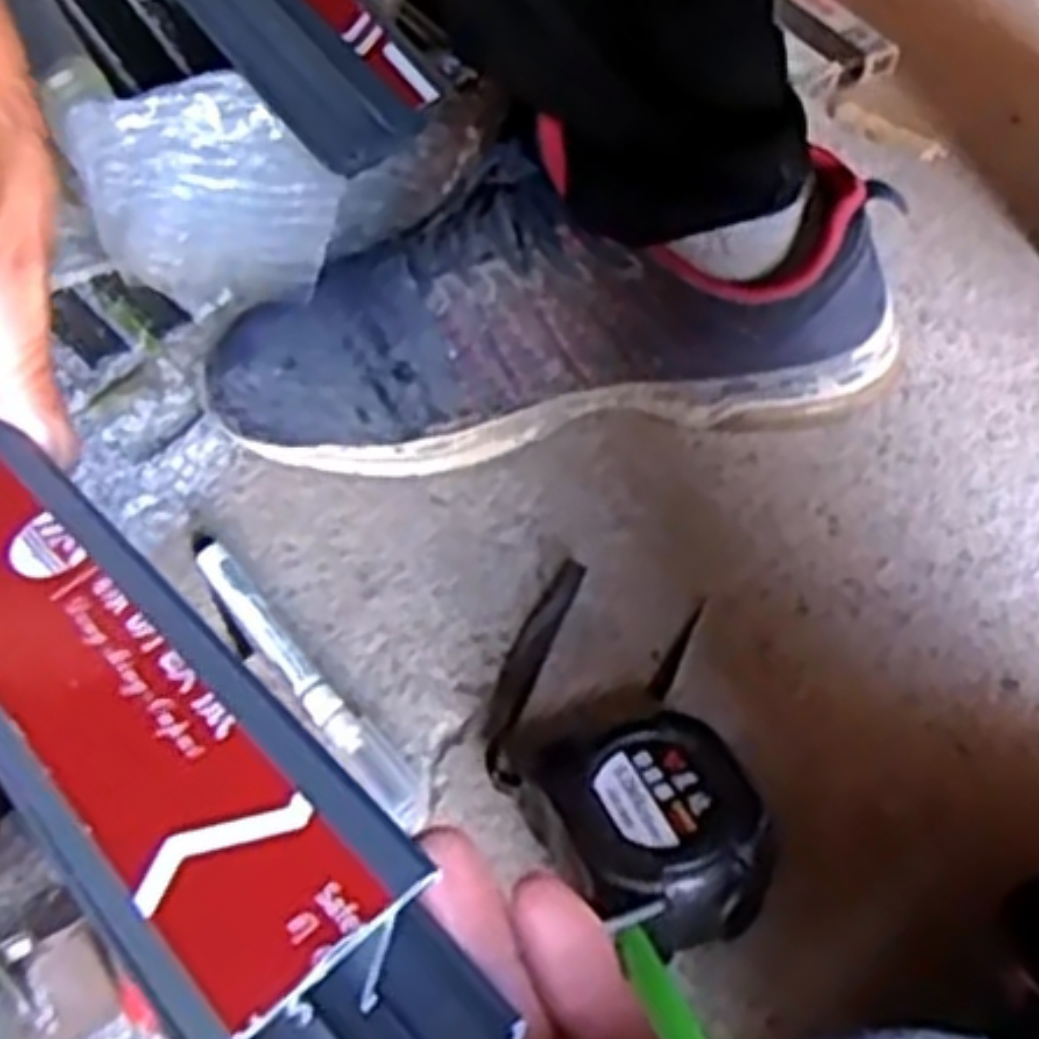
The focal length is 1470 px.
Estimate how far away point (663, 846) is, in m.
0.43
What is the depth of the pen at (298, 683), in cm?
52.0
